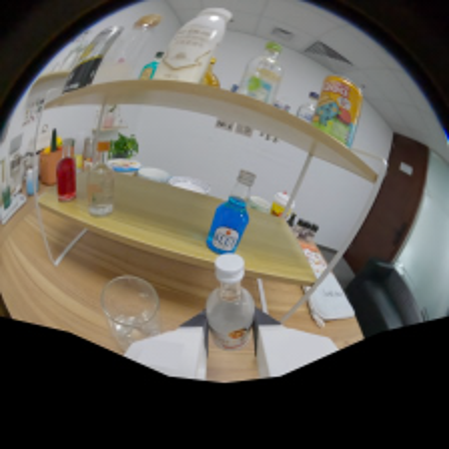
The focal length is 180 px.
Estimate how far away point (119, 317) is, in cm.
18.6
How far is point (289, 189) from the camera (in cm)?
203.9
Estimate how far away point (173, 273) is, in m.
0.359
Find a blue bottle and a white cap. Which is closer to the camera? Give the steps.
Blue bottle: pixel (231, 219), depth ≈ 18.7 cm
White cap: pixel (231, 275), depth ≈ 9.1 cm
Depths: 9.1 < 18.7
Answer: white cap
